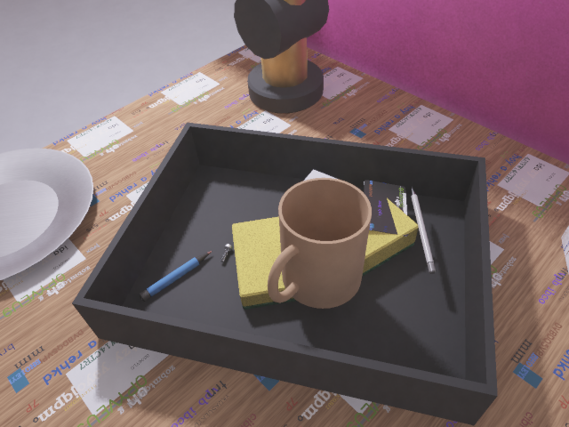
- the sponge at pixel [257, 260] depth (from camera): 532 mm
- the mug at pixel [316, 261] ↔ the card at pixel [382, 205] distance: 183 mm
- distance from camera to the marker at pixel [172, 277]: 546 mm
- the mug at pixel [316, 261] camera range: 417 mm
